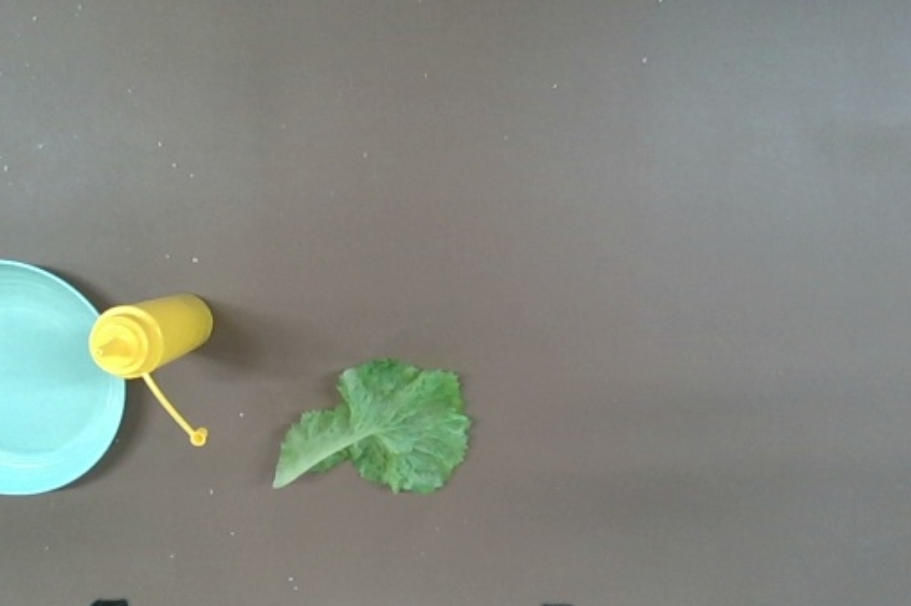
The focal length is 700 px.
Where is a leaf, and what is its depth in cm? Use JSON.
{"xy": [402, 423], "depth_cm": 58.4}
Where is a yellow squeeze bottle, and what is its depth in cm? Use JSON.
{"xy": [134, 338], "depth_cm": 43.8}
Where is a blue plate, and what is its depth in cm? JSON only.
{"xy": [0, 400], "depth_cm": 59.2}
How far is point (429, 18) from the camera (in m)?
0.543
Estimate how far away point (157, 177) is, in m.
0.565
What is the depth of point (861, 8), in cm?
54.2
